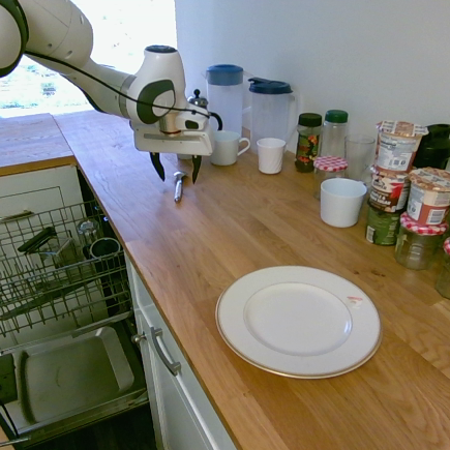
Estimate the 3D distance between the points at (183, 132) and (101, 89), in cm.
20.7
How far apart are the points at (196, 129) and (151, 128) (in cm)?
11.6
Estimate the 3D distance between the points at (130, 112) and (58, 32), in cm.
24.4
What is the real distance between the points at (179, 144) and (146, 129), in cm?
8.5
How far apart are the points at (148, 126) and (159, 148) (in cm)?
6.2
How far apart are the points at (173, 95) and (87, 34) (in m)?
0.250
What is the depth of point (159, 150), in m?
1.016
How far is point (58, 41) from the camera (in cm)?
59.6
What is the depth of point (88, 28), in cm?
62.4
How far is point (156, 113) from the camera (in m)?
0.831
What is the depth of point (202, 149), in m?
0.993
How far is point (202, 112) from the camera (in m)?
0.955
